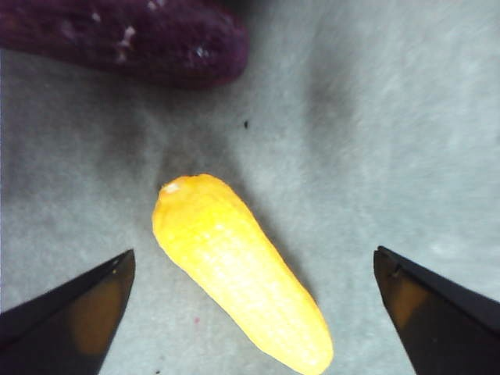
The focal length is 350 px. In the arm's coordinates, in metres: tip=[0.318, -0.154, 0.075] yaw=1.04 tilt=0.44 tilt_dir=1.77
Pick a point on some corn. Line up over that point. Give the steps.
Corn: pixel (238, 269)
Spot straight below the gripper: (237, 245)
Error right in the image ≈ 0.001 m
Error up in the image ≈ -0.011 m
Image right, in the arm's axes = (cos(yaw), sin(yaw)) = (cos(1.04), sin(1.04)) = (0.506, 0.862)
Image up, in the arm's axes = (-sin(yaw), cos(yaw)) = (-0.862, 0.506)
Move = error right · image right + error up · image up = 0.001 · (0.506, 0.862) + (-0.011) · (-0.862, 0.506) = (0.010, -0.005) m
Target = tip + move = (0.318, -0.154) + (0.010, -0.005) = (0.328, -0.159) m
Length of the move = √(0.010² + (-0.005)²) = 0.011 m
Lined up before moving (within 0.02 m)? 0.011 < 0.02, so yes
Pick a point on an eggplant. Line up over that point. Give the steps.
Eggplant: pixel (124, 38)
Spot straight below the gripper: (237, 245)
Error right in the image ≈ -0.044 m
Error up in the image ≈ 0.084 m
Image right, in the arm's axes = (cos(yaw), sin(yaw)) = (cos(1.04), sin(1.04)) = (0.506, 0.862)
Image up, in the arm's axes = (-sin(yaw), cos(yaw)) = (-0.862, 0.506)
Move = error right · image right + error up · image up = -0.044 · (0.506, 0.862) + 0.084 · (-0.862, 0.506) = (-0.095, 0.005) m
Target = tip + move = (0.318, -0.154) + (-0.095, 0.005) = (0.223, -0.149) m
Length of the move = √((-0.095)² + 0.005²) = 0.095 m
Lined up before moving (within 0.02 m)? 0.095 ≥ 0.02, so no
